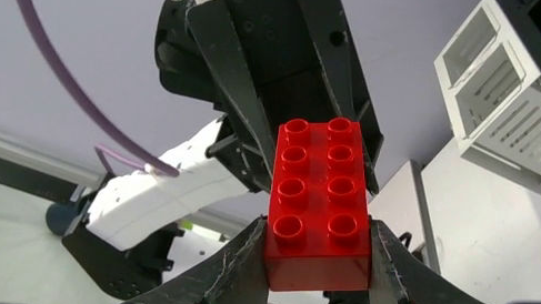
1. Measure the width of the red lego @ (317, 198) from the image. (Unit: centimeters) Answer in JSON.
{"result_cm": 3.1}
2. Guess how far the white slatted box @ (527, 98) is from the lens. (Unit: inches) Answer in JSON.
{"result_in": 15.3}
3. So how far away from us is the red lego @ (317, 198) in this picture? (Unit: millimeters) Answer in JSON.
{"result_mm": 141}
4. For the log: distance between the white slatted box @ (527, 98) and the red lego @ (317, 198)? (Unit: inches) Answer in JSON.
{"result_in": 12.3}
